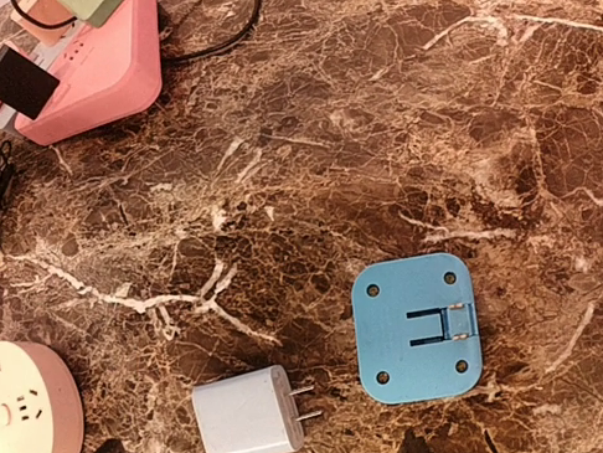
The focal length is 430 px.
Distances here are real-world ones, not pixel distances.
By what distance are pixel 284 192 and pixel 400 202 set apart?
62mm

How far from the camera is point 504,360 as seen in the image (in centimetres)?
18.1

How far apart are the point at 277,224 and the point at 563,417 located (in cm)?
18.0

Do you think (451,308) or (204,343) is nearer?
(451,308)

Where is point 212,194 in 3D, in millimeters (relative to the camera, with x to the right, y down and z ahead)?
(-51, -19, 243)

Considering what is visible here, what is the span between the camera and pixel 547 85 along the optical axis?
21.1 centimetres

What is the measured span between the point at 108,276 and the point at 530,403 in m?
0.250

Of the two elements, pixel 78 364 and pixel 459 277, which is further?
pixel 78 364

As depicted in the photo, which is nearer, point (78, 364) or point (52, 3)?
point (78, 364)

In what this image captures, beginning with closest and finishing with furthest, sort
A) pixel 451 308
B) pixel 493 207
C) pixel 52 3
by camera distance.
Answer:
1. pixel 451 308
2. pixel 493 207
3. pixel 52 3

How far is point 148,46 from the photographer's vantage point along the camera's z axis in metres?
0.246

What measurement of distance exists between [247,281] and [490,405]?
14.0 centimetres

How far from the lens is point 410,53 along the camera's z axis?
236 millimetres

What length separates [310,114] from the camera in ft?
0.791

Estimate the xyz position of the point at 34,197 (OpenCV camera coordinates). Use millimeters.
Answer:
(-206, -24, 284)

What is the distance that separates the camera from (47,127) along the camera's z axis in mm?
259

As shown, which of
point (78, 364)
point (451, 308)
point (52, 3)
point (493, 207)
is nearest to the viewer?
point (451, 308)

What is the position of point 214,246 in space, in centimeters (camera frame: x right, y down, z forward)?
(-4.9, 1.1, 23.4)

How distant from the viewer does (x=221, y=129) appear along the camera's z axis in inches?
9.99

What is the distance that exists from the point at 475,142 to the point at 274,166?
11.2 cm

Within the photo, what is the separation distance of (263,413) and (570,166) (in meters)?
0.199

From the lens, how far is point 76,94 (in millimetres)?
240

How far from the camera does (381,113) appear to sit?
23.0cm
